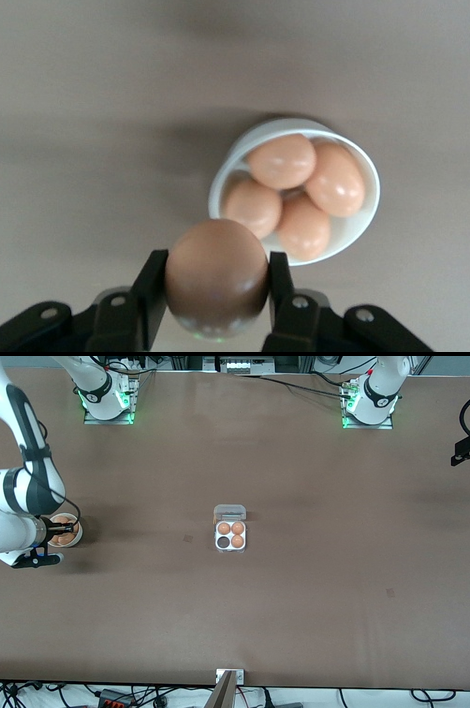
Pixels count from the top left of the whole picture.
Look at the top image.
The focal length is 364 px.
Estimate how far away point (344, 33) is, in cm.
25.2
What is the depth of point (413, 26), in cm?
25.3
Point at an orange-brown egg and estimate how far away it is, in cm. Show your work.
Pixel: (217, 274)
Opposite edges: (216, 220), (216, 338)
Apparent size = 338 - 220 = 118 px
Physical size ~ 4.3 cm
Distance from the camera = focal length * physical size / apparent size = 364 * 4.3 / 118 = 13.3 cm
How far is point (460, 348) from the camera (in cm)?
43.4
